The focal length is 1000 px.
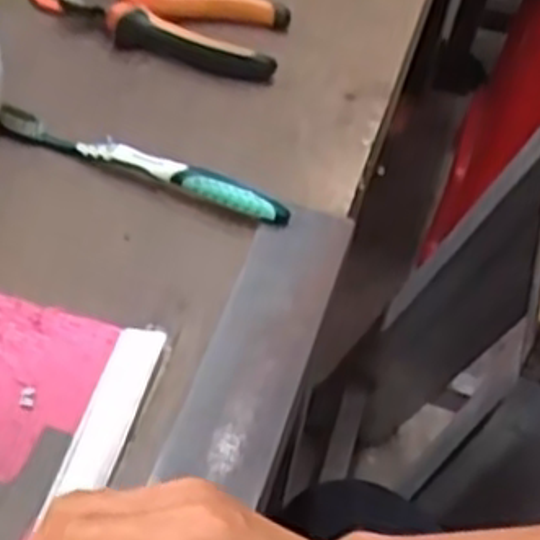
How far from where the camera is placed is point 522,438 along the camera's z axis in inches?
26.38

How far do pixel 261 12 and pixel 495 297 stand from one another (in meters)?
0.424

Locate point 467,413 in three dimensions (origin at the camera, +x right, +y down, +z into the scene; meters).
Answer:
(0.133, 0.098, 0.700)

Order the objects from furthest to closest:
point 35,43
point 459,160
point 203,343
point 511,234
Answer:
point 459,160, point 511,234, point 35,43, point 203,343

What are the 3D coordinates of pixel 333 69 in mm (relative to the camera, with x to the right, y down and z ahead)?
(40, -129, 658)

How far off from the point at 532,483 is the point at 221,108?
33.0cm

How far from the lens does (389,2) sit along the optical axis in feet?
2.389

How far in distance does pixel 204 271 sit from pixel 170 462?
0.119 metres

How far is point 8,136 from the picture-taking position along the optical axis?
1.927 feet

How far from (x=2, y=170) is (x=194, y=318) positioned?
158 mm

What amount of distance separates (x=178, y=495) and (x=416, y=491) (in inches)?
15.60

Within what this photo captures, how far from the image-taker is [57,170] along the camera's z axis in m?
0.578

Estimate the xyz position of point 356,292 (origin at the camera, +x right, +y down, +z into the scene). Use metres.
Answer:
(0.120, 0.033, 1.445)

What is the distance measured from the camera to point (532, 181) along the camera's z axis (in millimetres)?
839

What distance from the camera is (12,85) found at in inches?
26.33

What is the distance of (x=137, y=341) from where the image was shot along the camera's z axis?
48.2cm

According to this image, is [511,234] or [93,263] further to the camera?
[511,234]

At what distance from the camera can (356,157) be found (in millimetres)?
610

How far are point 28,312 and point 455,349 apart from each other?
64.5 cm

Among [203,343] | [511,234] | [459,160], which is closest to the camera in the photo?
[203,343]

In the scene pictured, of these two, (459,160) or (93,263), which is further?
(459,160)

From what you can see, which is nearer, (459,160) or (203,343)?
(203,343)

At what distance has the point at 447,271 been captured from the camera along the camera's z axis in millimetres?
953
